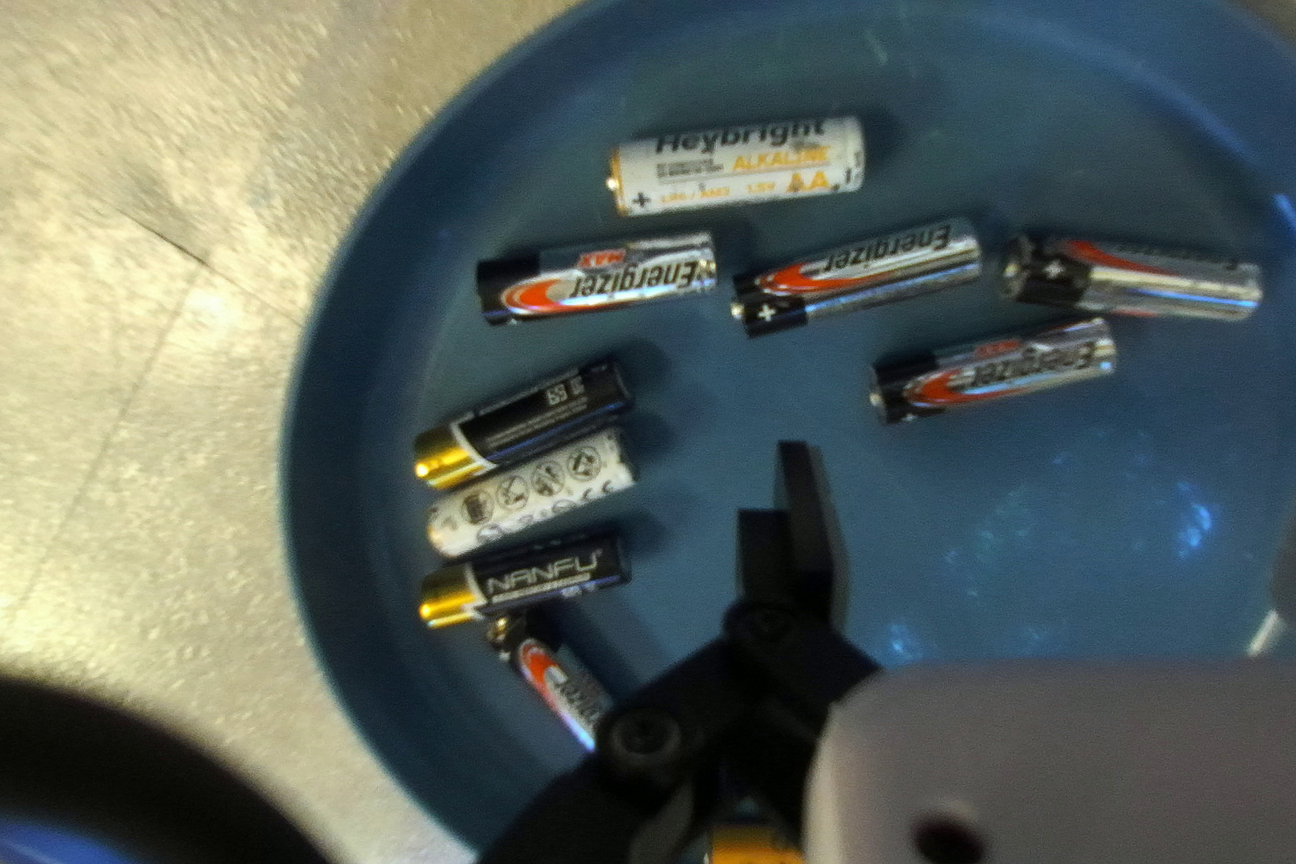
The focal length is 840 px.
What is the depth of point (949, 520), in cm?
20.7
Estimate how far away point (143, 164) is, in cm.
17.8
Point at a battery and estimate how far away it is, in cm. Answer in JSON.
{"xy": [751, 163], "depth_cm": 16.2}
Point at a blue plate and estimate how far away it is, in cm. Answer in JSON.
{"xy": [1061, 517], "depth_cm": 20.7}
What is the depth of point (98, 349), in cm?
19.3
